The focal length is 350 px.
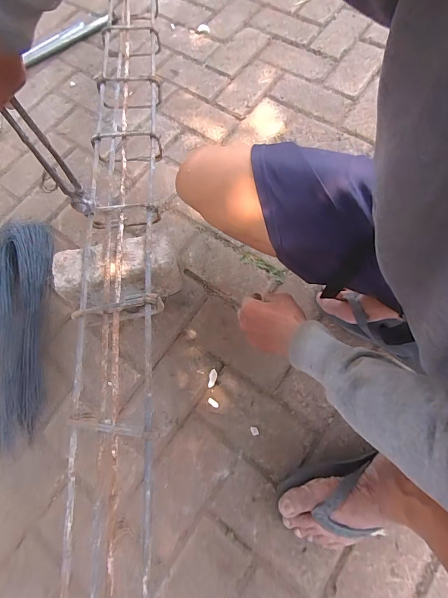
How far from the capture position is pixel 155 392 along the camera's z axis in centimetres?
68.8

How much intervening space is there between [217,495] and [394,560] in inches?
10.75

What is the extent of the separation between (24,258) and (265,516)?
0.648 metres

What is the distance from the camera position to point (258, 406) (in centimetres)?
68.2

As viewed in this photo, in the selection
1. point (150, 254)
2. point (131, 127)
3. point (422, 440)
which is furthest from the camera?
point (131, 127)

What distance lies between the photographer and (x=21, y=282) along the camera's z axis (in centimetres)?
69.1

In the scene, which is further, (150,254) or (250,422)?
(250,422)

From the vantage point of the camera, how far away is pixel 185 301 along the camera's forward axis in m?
0.727

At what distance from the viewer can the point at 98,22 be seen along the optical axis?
88.4 cm

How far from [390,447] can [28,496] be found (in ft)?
1.951

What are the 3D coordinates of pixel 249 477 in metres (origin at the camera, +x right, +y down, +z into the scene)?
(0.037, 0.291, 0.654)

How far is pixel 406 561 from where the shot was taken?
24.26 inches

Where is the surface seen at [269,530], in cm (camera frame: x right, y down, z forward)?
(6.7, 36.0, 63.6)

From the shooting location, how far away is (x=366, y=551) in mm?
625

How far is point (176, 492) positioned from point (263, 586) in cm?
17.7

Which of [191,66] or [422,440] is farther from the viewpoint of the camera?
[191,66]

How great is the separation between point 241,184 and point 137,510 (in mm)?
549

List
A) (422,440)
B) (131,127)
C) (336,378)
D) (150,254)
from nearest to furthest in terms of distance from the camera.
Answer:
(422,440) → (336,378) → (150,254) → (131,127)

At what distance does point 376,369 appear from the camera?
15.87 inches

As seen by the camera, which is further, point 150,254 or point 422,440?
point 150,254

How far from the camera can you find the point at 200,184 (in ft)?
1.747

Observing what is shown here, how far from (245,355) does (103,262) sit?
32.1 centimetres

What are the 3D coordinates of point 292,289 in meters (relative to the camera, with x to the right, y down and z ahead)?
(0.134, -0.029, 0.727)
